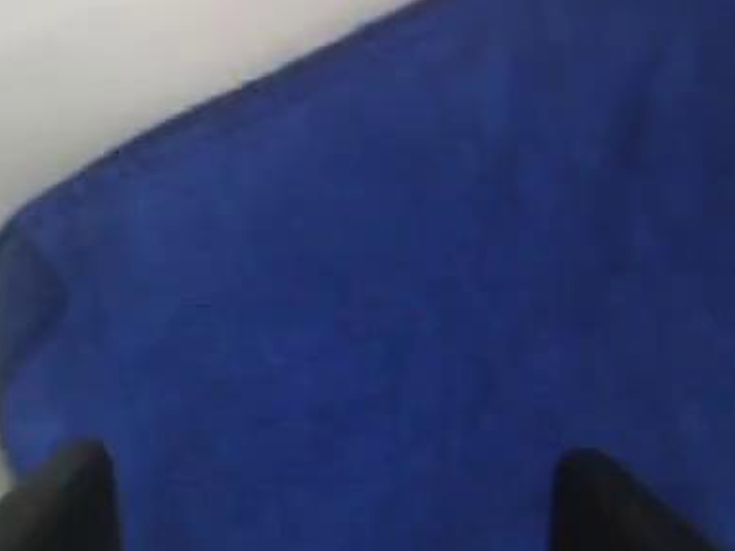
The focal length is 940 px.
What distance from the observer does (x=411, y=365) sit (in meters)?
0.24

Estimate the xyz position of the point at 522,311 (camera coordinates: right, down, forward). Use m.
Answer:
(0.038, 0.009, 0.236)

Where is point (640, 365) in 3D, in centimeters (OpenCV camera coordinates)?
(6.5, 2.1, 22.9)

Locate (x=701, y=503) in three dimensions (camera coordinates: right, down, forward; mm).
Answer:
(78, 54, 227)

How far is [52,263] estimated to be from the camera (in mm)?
240

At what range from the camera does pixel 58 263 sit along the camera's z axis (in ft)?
0.79

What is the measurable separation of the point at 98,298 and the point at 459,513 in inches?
4.13

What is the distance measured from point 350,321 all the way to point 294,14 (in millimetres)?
81

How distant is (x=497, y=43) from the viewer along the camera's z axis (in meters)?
0.24

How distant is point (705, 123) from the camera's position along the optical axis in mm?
237

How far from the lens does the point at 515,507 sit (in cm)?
23.1

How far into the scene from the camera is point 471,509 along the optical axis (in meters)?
0.23

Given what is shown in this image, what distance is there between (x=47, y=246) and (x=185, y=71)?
0.06 meters

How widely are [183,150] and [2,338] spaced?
6.7 cm

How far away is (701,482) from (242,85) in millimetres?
148

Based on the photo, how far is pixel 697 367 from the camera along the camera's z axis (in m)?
0.23

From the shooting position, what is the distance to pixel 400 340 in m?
0.24

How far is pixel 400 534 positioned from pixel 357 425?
0.03 m
